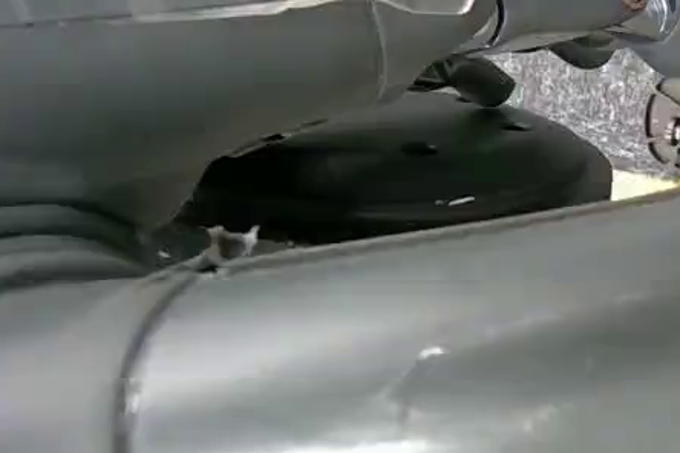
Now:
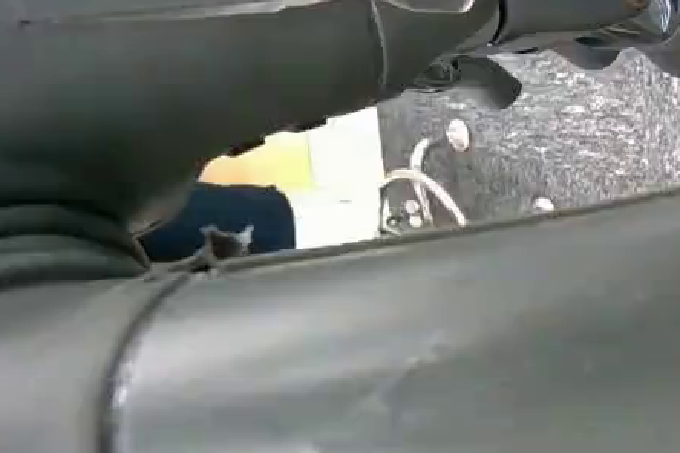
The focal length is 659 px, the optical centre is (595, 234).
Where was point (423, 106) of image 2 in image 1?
out of view
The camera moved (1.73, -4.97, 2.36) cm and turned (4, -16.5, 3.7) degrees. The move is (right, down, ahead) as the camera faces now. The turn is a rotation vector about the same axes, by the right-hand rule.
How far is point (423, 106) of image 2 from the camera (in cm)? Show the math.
Match in image 1: out of view, so can't triangulate
Depth: about 95.9 cm
